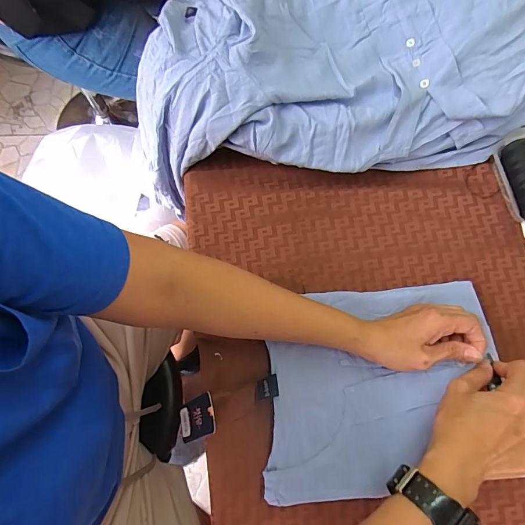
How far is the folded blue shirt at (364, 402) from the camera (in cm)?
41.1
